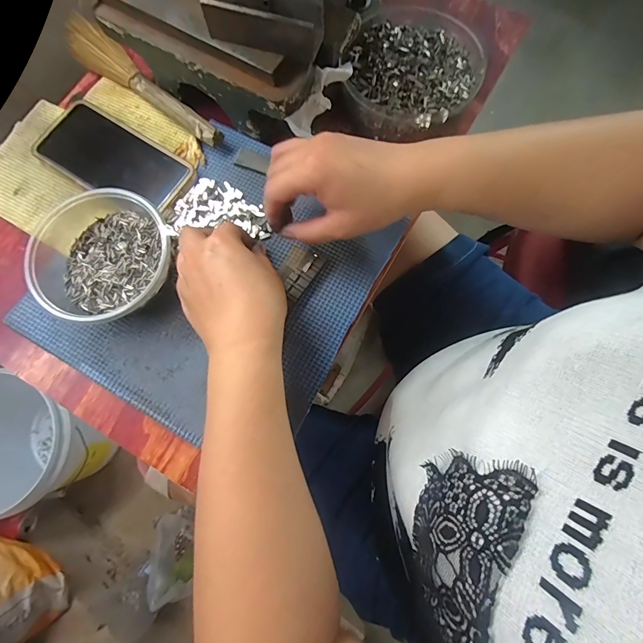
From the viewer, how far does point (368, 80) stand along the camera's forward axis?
0.356 m

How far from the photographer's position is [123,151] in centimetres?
36.3

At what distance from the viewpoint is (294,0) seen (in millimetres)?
276

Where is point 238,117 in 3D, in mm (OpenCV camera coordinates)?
(-81, -198, 354)

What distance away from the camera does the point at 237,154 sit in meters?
0.361

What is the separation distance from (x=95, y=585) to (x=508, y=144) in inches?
42.60

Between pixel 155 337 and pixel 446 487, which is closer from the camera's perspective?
pixel 446 487

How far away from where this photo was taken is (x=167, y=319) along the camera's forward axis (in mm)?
329

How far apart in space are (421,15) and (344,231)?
280mm

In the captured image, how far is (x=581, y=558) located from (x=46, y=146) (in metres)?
0.514

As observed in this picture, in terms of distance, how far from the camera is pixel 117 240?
1.058 feet

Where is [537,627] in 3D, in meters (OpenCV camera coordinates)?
(0.079, 0.112, 0.133)

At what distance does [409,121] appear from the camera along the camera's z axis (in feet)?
1.125

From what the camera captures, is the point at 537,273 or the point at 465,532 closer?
the point at 465,532

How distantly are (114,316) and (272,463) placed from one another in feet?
0.572

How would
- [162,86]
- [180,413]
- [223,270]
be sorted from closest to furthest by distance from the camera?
[223,270]
[180,413]
[162,86]

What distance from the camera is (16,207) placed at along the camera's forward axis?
36.1 centimetres

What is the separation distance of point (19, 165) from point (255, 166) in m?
0.244

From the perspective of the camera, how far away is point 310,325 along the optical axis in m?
0.322

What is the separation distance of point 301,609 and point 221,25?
413 mm

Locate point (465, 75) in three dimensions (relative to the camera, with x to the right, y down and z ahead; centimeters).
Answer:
(14.2, -24.2, 35.8)

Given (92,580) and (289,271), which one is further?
(92,580)

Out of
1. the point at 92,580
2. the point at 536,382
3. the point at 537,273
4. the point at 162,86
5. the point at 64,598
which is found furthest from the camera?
the point at 92,580
